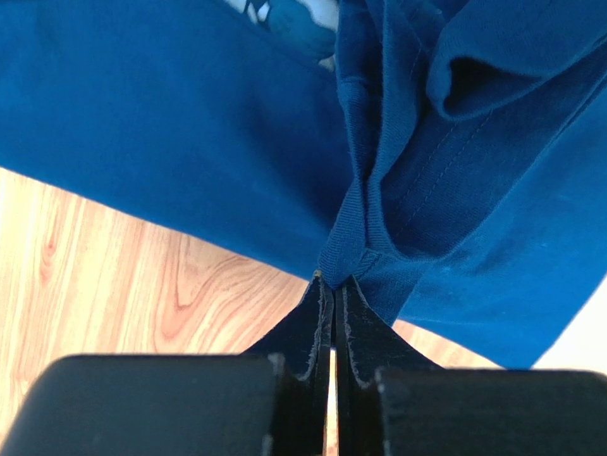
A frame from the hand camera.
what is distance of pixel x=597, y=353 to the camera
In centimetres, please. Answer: 20.5
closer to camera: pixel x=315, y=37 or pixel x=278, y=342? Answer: pixel x=278, y=342
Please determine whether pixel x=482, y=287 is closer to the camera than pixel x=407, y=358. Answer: no
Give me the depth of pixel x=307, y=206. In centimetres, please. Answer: 18.3
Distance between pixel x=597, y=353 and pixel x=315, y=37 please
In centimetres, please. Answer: 21.3
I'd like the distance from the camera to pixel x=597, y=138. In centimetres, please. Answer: 15.9
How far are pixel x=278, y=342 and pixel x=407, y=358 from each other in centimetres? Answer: 2.6
